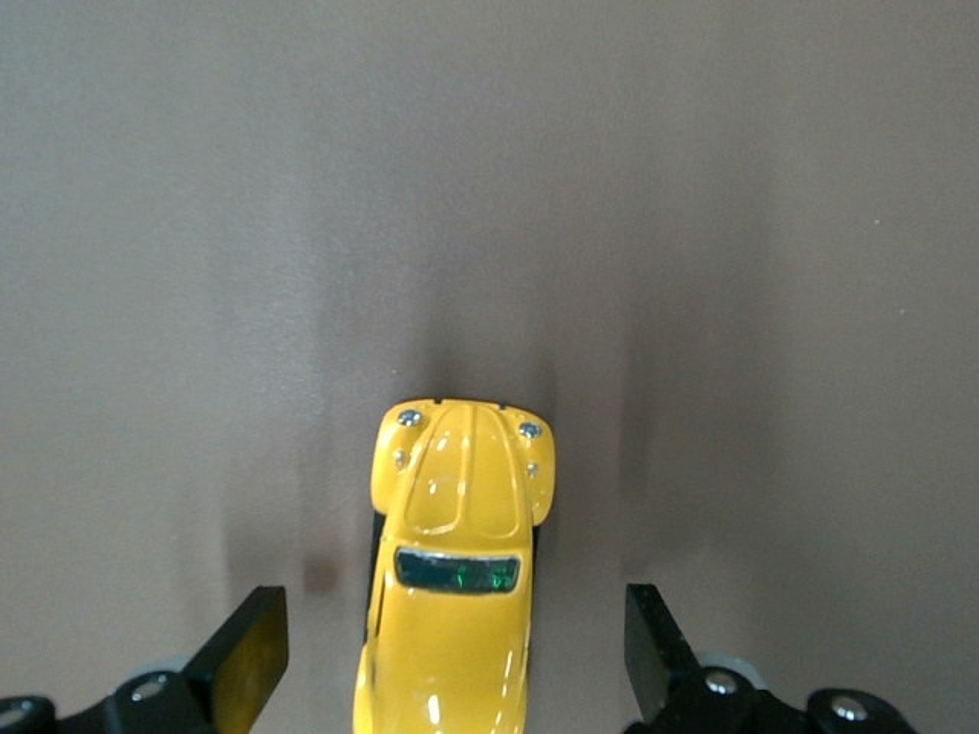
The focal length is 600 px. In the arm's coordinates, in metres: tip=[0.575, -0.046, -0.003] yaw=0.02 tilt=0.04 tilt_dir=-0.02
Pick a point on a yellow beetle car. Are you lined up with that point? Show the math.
Yellow beetle car: at (464, 467)
Where the gripper would land: (457, 597)
Offset right in the picture ≈ 0.004 m
Offset up in the picture ≈ 0.041 m
Picture right, in the arm's axes = (cos(yaw), sin(yaw)) = (cos(0.02), sin(0.02)) = (1.000, 0.020)
Picture up, in the arm's axes = (-sin(yaw), cos(yaw)) = (-0.020, 1.000)
Move = offset right · picture right + offset up · picture up = 0.004 · (1.000, 0.020) + 0.041 · (-0.020, 1.000) = (0.003, 0.041) m
New position = tip + move = (0.575, -0.046) + (0.003, 0.041) = (0.578, -0.005) m
Length of the move = √(0.003² + 0.041²) = 0.041 m
Lined up (within 0.02 m)? 0.041 ≥ 0.02, so no
